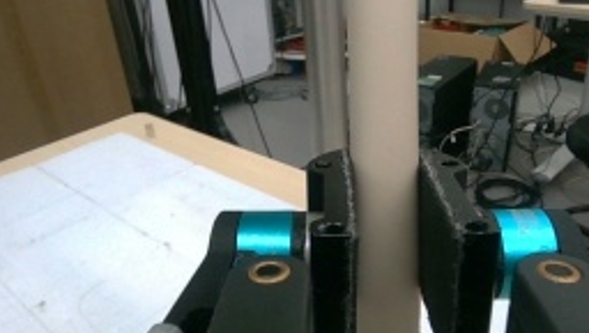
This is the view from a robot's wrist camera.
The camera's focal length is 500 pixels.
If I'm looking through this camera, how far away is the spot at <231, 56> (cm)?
Maybe 255.7 cm.
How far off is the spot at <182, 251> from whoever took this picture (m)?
Estimated at 0.500 m.
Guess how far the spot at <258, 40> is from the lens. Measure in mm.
I'd say 2794 mm.
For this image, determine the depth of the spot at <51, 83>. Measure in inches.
Somewhere near 77.5 in.
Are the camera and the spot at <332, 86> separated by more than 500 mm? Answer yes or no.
no
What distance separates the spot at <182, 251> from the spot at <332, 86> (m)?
My estimate is 0.328 m.
